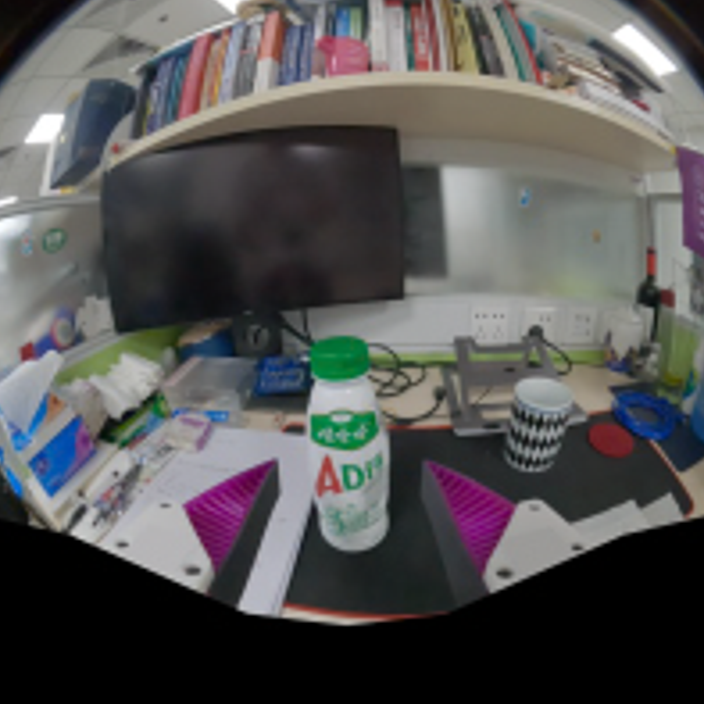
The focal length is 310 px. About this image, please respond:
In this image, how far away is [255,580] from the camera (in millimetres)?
216

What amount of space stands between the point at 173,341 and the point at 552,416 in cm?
73.1

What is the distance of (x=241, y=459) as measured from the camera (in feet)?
1.247

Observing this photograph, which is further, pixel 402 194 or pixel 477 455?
pixel 402 194

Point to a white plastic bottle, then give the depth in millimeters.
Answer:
(344,469), 207 millimeters

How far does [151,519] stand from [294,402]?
442 mm

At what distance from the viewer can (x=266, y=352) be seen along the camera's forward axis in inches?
24.37

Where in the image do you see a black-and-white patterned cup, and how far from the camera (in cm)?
(541, 430), 29.4 cm

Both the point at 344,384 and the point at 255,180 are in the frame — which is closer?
the point at 344,384

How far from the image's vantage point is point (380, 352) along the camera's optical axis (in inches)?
25.87

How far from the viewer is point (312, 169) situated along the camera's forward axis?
44.8 centimetres

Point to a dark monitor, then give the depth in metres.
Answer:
[262,230], 0.473 metres

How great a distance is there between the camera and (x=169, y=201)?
417mm

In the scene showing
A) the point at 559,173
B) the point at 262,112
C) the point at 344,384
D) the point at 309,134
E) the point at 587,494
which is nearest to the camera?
the point at 344,384

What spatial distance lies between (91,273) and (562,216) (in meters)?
0.990

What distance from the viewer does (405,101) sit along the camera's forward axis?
1.093 feet

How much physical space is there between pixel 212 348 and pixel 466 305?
52.4 cm

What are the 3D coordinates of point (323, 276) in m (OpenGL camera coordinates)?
(-0.049, 0.127, -0.519)

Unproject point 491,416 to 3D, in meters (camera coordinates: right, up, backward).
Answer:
(0.214, -0.100, -0.441)

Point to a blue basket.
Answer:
[666, 419]

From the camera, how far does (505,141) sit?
453 millimetres
